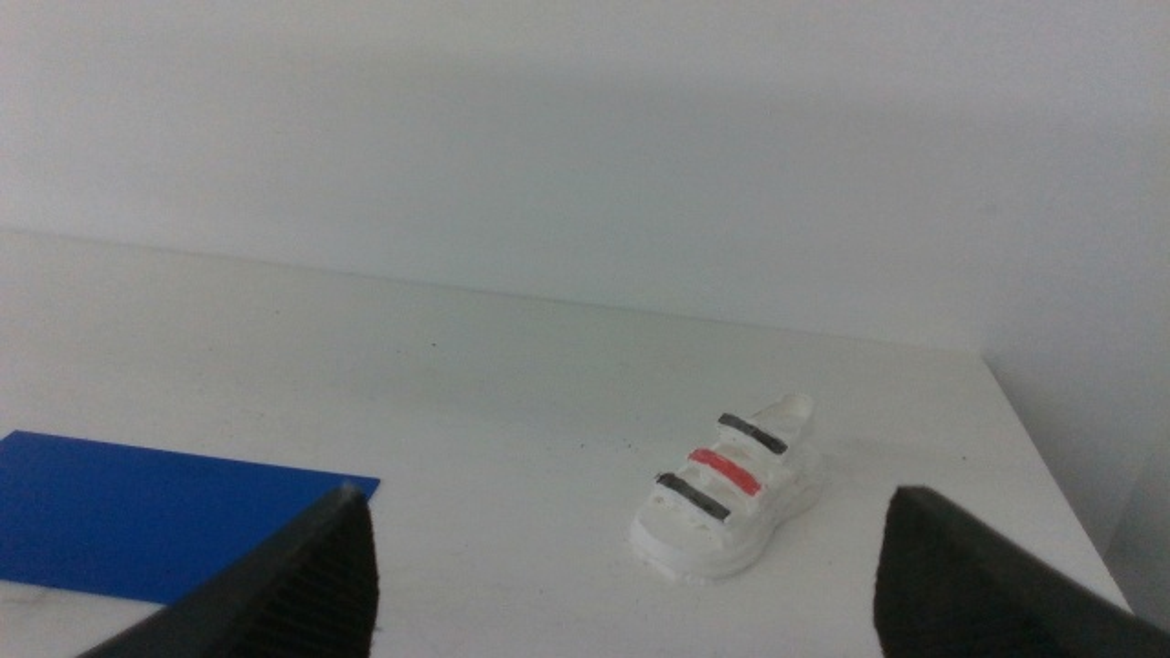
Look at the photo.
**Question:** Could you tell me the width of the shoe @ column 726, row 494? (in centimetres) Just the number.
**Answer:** 5.4

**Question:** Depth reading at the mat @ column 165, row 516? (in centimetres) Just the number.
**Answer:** 39.2

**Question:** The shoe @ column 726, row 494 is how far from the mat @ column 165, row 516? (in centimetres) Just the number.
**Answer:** 26.3

